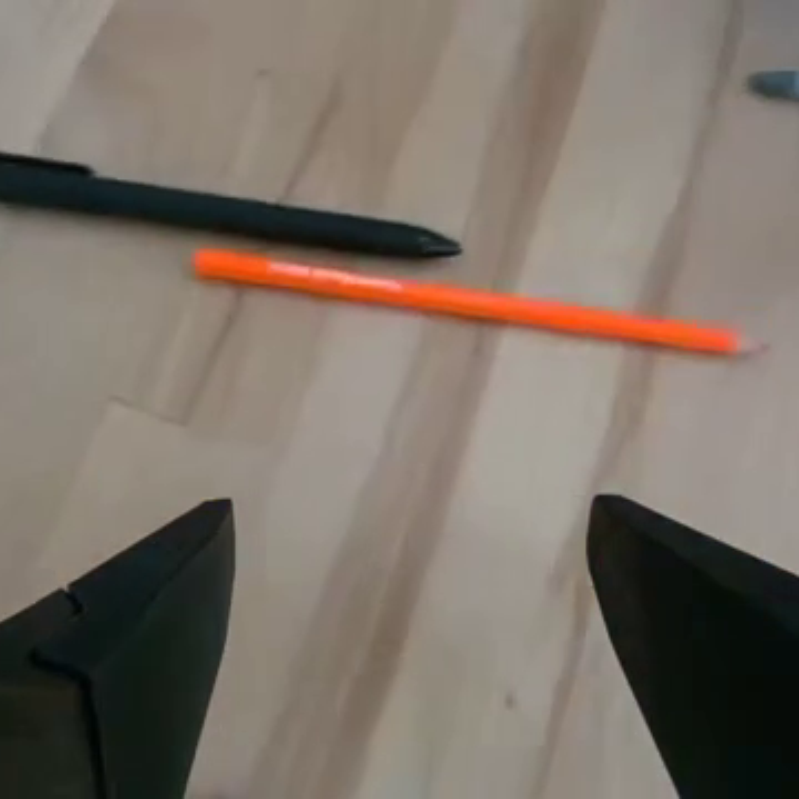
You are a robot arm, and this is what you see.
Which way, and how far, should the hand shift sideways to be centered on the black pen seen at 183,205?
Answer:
Estimate: 2.1 inches left.
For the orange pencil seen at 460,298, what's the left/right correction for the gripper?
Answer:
Roughly 0.9 inches right for the orange pencil seen at 460,298.
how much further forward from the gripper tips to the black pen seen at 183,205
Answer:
4.1 inches more.
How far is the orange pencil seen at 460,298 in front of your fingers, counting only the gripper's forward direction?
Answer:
4.2 inches more.
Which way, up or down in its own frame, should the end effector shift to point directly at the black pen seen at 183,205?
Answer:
In the gripper's frame, pointing straight at the black pen seen at 183,205 requires the gripper to move up.
